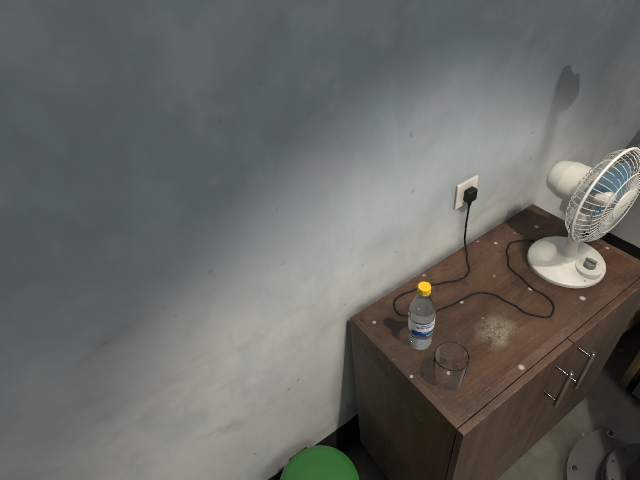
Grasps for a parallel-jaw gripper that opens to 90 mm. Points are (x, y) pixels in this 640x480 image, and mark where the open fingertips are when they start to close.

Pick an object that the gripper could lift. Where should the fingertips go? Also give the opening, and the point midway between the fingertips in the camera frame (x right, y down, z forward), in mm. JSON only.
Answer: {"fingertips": [[412, 294], [434, 296]], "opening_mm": 51, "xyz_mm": [246, 131, 1057]}

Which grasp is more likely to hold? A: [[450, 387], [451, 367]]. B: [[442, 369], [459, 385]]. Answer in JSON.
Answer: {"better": "A", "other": "slips"}

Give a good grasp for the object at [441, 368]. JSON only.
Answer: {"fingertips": [[430, 369], [466, 379]]}

